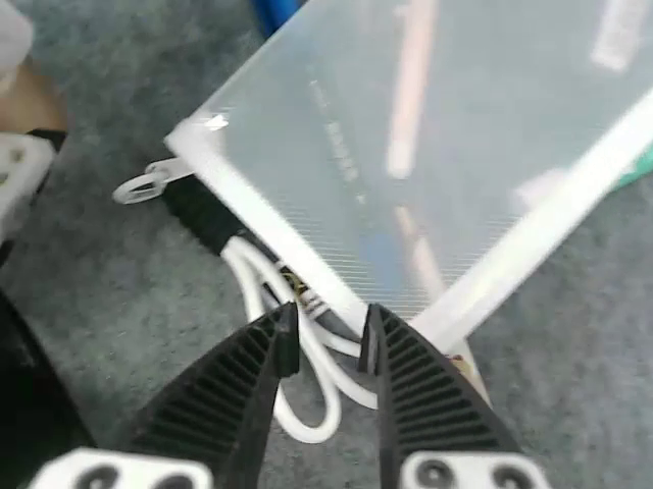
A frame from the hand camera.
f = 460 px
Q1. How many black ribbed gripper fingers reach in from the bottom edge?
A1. Two

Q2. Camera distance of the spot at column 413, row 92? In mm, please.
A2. 197 mm

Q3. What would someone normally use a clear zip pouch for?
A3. It is used to store and carry small items while keeping them visible.

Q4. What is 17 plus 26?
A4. 43

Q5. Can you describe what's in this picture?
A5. A see-through pouch with white edges lies on a grey surface beside a looped white cord, with parts of a gripper at the bottom.

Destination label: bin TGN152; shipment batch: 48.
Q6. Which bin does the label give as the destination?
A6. The destination is bin TGN152.

